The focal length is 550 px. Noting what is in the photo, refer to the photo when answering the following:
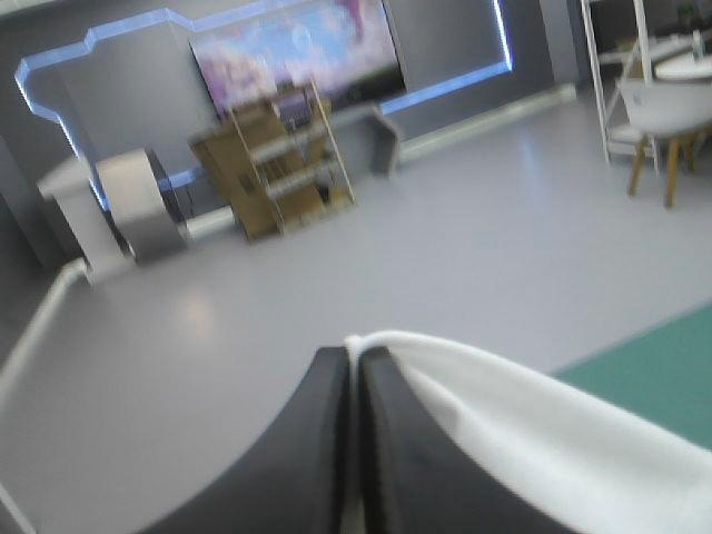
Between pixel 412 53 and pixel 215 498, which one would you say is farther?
pixel 412 53

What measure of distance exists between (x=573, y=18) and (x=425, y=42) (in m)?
1.483

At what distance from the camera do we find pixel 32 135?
4291mm

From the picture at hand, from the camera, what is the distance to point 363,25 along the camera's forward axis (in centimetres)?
463.7

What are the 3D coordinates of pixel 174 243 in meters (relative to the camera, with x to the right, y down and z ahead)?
(-1.402, 0.027, 4.361)

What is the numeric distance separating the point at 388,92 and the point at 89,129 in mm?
2466

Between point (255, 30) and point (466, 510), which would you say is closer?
point (466, 510)

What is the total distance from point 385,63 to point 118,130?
89.46 inches

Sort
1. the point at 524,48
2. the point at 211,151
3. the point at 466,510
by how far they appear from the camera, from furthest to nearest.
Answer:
the point at 524,48 → the point at 211,151 → the point at 466,510

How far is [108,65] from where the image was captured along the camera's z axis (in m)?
4.287

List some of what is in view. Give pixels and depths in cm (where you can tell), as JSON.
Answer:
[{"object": "T-shirt", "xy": [523, 434]}, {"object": "teal-green table", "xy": [656, 367], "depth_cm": 83.5}]

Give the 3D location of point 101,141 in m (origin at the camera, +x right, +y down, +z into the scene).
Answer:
(-1.979, -0.777, 4.398)

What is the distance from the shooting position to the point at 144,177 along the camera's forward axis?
4.211 meters

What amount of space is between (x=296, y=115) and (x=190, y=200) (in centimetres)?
118.6

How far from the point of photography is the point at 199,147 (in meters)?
3.853

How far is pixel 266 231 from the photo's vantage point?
4.100 metres

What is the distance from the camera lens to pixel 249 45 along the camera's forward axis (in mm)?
4410

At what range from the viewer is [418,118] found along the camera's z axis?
5155mm
